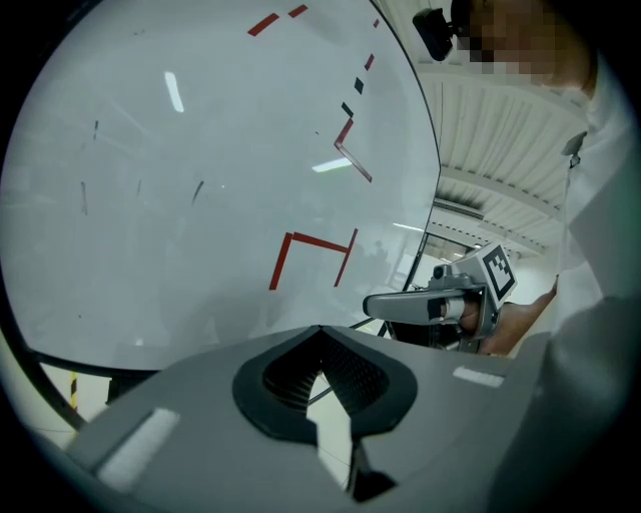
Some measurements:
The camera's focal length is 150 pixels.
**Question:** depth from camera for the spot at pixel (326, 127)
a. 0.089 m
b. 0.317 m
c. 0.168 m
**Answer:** c

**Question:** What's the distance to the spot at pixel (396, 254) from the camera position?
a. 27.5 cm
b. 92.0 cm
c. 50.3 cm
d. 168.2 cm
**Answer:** c

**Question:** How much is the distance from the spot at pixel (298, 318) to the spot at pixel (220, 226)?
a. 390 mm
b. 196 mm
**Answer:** b

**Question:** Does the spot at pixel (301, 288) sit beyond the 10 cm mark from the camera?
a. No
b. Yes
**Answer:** b

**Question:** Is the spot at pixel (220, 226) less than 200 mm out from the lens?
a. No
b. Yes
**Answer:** b

